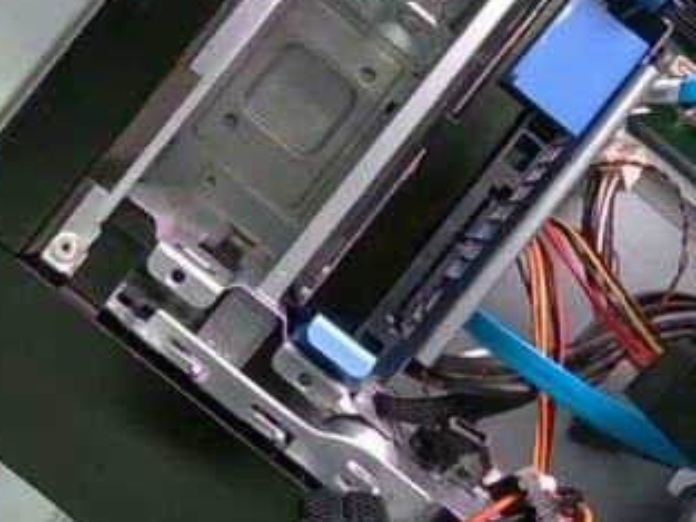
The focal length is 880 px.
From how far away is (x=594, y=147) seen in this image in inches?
8.18

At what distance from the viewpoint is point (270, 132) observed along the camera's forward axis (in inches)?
13.63

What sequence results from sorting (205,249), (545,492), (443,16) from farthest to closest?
(443,16) > (205,249) > (545,492)

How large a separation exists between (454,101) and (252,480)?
9.4 centimetres

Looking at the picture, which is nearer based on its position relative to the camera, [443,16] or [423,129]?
[423,129]

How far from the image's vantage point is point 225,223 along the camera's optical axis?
330 millimetres

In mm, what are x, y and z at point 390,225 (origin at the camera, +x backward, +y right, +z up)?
(-200, 9, 8)

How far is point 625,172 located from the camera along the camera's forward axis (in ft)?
1.102

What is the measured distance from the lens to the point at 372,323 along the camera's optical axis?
0.201 meters

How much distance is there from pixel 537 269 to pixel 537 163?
0.308ft

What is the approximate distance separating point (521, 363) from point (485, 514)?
65mm

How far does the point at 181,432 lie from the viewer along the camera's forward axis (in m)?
0.181

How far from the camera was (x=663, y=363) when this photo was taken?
0.154 meters

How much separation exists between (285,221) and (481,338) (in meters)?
0.124

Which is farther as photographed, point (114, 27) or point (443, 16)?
point (443, 16)

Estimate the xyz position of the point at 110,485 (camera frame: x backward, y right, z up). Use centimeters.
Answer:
(-18.1, -4.9, -4.6)

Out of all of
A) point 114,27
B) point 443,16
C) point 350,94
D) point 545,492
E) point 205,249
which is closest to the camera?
point 114,27

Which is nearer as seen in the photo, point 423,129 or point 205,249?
point 423,129

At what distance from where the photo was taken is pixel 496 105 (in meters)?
0.199

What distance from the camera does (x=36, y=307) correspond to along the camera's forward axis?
0.579 feet

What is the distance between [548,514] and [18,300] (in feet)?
0.385

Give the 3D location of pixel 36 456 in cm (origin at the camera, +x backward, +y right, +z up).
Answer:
(-18.0, -6.4, -4.0)

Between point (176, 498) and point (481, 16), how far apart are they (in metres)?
0.124
